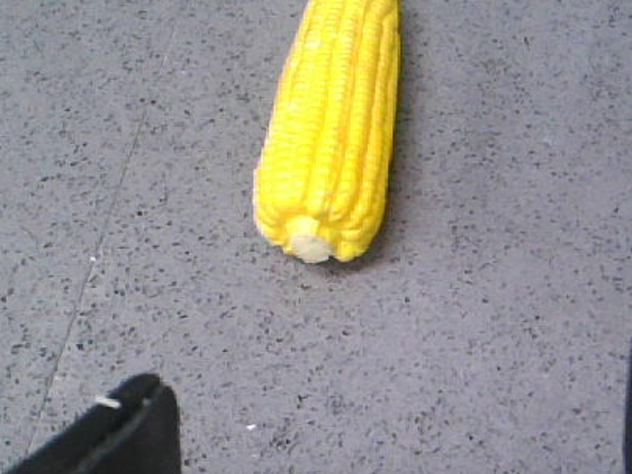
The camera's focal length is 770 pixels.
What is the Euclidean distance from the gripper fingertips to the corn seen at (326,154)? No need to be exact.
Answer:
The corn seen at (326,154) is located 176 mm from the end effector's fingertips.
